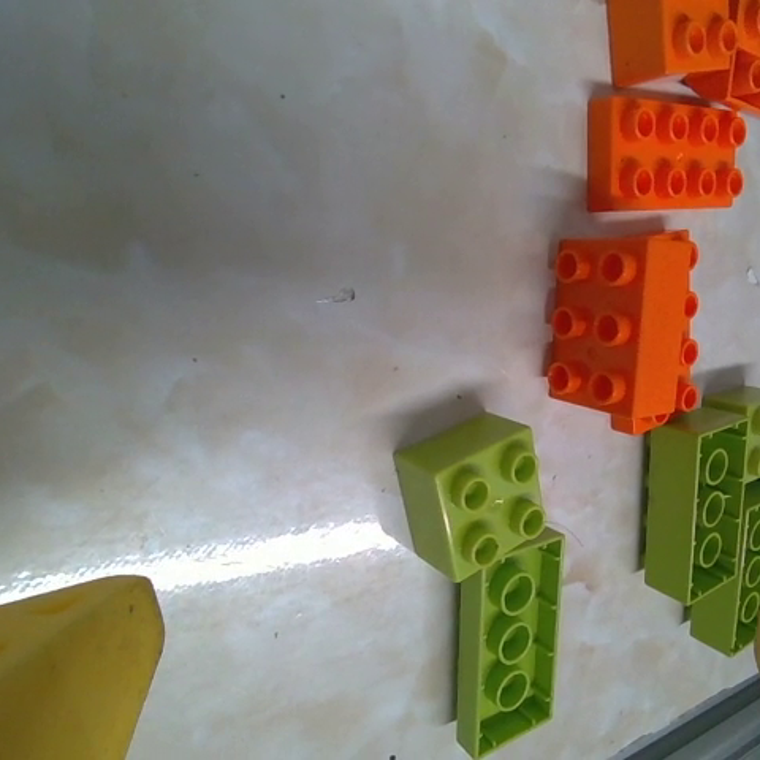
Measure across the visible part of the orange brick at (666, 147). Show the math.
Real span ≈ 3.0 cm
Endpoints: (666, 103), (666, 208)
Apparent span = 208 - 103 = 105 px
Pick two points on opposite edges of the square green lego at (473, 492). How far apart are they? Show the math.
Real span ≈ 3.6 cm
Endpoints: (458, 426), (489, 564)
Apparent span = √((489 - 458)² + (564 - 426)²) = 141 px
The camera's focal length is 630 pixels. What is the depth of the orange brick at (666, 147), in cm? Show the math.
Distance from the camera = focal length × real span / apparent span = 630 × 3.0 / 105 = 18.0 cm
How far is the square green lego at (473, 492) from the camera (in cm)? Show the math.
Distance from the camera = focal length × real span / apparent span = 630 × 3.6 / 141 = 16.1 cm
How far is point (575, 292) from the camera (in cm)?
17.9
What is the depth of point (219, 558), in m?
0.138
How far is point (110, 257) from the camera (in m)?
0.116
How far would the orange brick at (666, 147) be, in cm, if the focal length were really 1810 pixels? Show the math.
Distance from the camera = focal length × real span / apparent span = 1810 × 3.0 / 105 = 51.7 cm
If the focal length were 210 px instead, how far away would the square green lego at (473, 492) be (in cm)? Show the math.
Distance from the camera = focal length × real span / apparent span = 210 × 3.6 / 141 = 5.4 cm
